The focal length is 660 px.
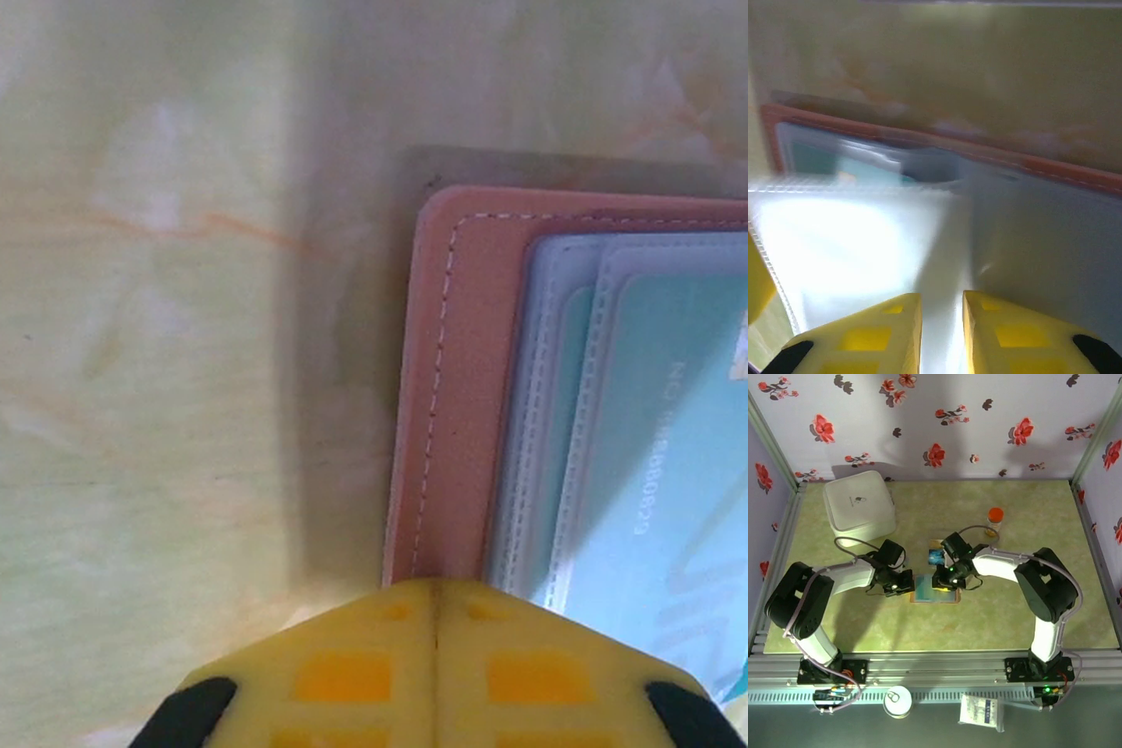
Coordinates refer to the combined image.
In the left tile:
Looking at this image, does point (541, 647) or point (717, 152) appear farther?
point (717, 152)

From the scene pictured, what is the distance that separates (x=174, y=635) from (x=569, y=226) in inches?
2.75

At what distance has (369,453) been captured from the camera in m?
0.084

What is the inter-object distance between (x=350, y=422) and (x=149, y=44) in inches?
1.77

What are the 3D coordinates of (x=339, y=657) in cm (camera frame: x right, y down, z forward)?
(-0.4, 3.1, 7.2)

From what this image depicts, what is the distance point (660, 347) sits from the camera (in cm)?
8.8

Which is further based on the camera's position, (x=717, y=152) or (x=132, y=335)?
(x=717, y=152)

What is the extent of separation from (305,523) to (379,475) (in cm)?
1.1

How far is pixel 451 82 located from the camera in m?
0.072

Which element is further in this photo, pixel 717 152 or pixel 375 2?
pixel 717 152

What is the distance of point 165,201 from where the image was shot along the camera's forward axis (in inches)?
2.55

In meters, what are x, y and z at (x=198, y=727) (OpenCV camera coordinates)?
(-0.015, 0.031, 0.059)

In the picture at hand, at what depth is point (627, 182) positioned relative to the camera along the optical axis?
3.40 inches

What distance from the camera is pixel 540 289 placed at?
0.258 ft

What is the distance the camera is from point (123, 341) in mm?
68

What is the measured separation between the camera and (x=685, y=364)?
0.090 m

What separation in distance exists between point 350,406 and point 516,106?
0.135 ft

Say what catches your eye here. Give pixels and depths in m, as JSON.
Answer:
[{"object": "teal card", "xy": [697, 484], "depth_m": 0.100}]
